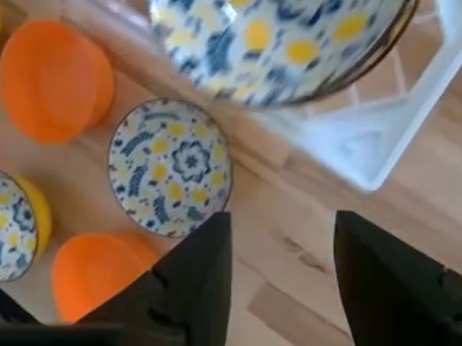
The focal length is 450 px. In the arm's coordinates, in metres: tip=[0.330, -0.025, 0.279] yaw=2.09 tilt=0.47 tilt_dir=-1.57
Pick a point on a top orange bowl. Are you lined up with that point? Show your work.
Top orange bowl: pixel (56, 70)
Where the gripper would land: (375, 156)
Gap right in the picture ≈ -0.345 m
Gap up in the picture ≈ 0.055 m
Picture right, in the arm's axes = (cos(yaw), sin(yaw)) = (cos(2.09), sin(2.09)) = (-0.496, 0.868)
Picture up, in the arm's axes = (-sin(yaw), cos(yaw)) = (-0.868, -0.496)
Move = gap right · picture right + gap up · picture up = -0.345 · (-0.496, 0.868) + 0.055 · (-0.868, -0.496) = (0.123, -0.327) m
Goal = tip + move = (0.330, -0.025) + (0.123, -0.327) = (0.453, -0.352) m
Length of the move = √(0.123² + (-0.327)²) = 0.349 m
Lined up (within 0.02 m)? 0.349 ≥ 0.02, so no
